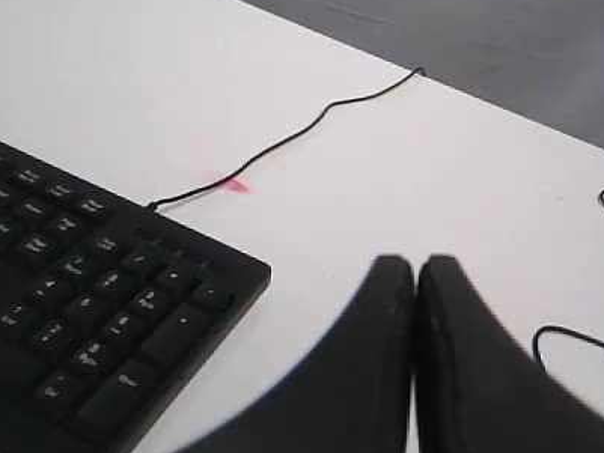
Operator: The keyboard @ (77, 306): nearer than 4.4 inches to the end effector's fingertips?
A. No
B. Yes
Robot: A. No
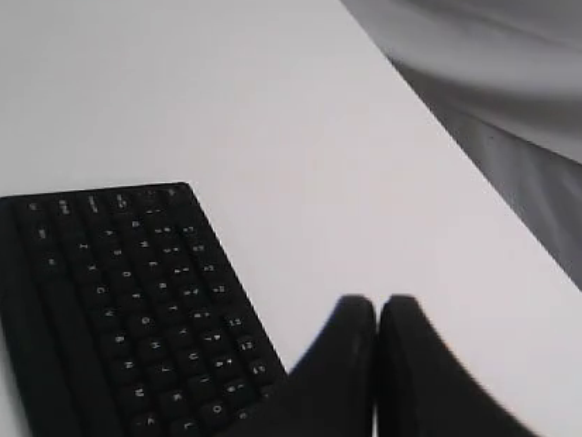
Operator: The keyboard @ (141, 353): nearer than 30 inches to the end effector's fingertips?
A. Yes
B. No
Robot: A. Yes
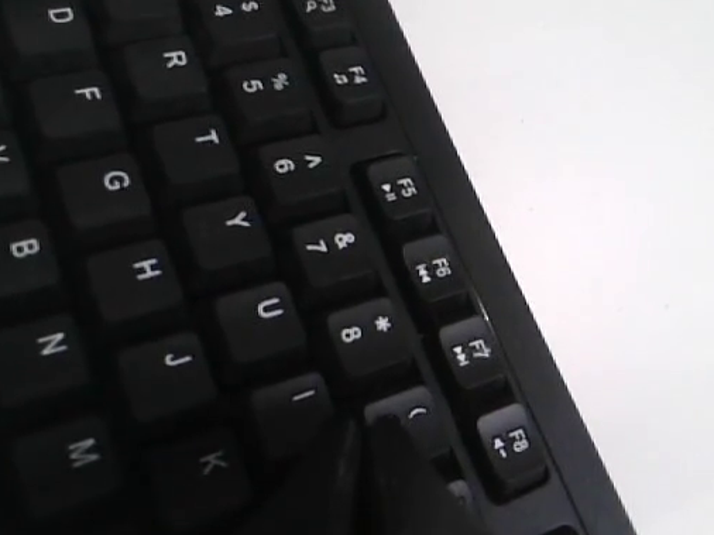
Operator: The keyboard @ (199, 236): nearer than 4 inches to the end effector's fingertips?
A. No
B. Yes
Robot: B. Yes
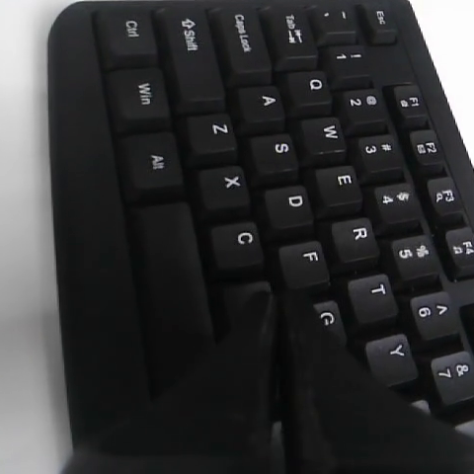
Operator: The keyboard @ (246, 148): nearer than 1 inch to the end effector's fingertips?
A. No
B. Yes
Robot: A. No
